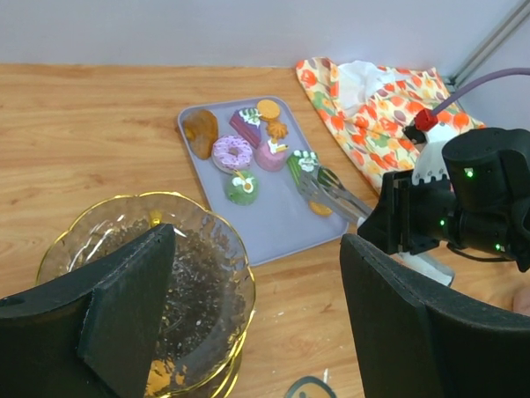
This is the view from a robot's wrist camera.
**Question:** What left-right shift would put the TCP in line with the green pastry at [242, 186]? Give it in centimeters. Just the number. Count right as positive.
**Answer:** -3.0

